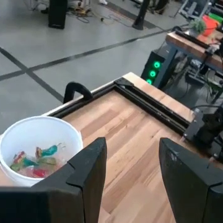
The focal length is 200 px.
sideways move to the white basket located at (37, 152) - left by 6.9 in
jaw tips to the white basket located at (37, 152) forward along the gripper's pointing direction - 10.6 in
